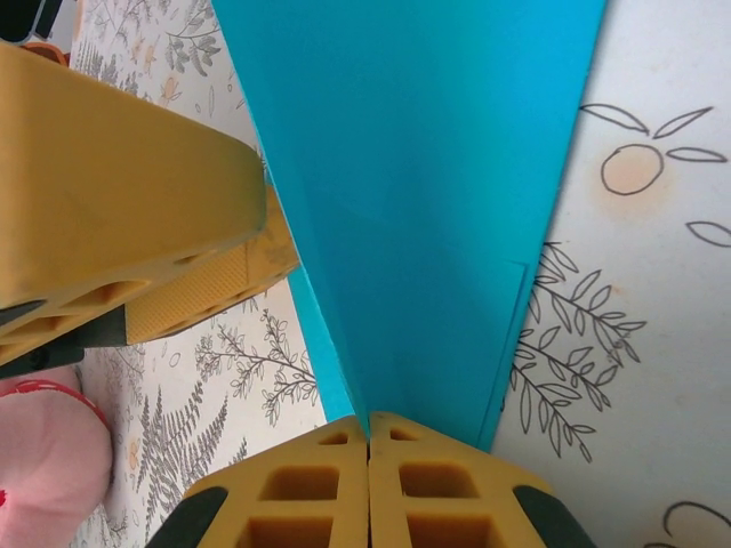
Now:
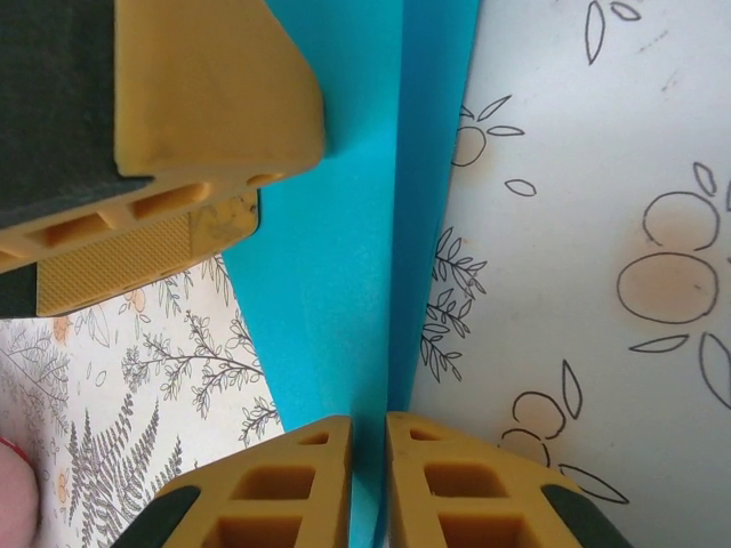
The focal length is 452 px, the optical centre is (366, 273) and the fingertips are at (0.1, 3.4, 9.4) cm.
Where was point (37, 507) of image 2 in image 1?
[110, 468]
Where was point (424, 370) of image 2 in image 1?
[539, 437]
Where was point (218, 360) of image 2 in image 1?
[293, 368]
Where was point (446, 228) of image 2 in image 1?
[590, 270]
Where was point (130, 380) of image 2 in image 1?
[202, 368]
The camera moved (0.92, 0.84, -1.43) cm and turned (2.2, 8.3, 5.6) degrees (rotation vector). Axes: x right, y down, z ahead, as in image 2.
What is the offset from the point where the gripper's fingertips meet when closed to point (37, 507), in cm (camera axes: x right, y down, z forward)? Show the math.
Match in image 1: (110, 468)
Lens distortion: small
Without the rotation = (110, 468) rotated by (-2.2, -8.3, -5.6) degrees = (33, 540)
Shift in y = 540 - 507 = 33 px
Pixels from centre = 540 - 273 = 267 px
Depth = (focal length · move down - pixels from centre · move ahead) / shift = (452 · 0.84 - 267 · (-1.43)) / 33 = (379.68 - (-381.81)) / 33 = 761.49 / 33 = 23.1 cm
Right of the camera ≈ -17.0 cm
Down from the camera ≈ 12.1 cm
From the fingertips = (right, down, depth) - fingertips = (-17.0, 12.1, 23.1) - (0.1, 3.4, 9.4) = (-17.1, 8.7, 13.7) cm
Would the fingertips close on that exact spot? no
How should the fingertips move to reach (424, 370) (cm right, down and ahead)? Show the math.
Match in image 1: (539, 437)
Lens distortion: small
Without the rotation = (539, 437) rotated by (-2.2, -8.3, -5.6) degrees = (485, 435)
Shift in y = 435 - 370 = 65 px
Pixels from centre = 435 - 273 = 162 px
Depth = (focal length · move down - pixels from centre · move ahead) / shift = (452 · 0.84 - 162 · (-1.43)) / 65 = (379.68 - (-231.66)) / 65 = 611.34 / 65 = 9.4 cm
Right of the camera = (x - centre x) · depth / focal length = (424 - 366) · 9.4 / 452 = 1.2 cm
Down from the camera = (y - centre y) · depth / focal length = (370 - 273) · 9.4 / 452 = 2.0 cm
From the fingertips = (right, down, depth) - fingertips = (1.2, 2.0, 9.4) - (0.1, 3.4, 9.4) = (1.1, -1.4, 0.0) cm
Would the fingertips close on that exact spot? maybe
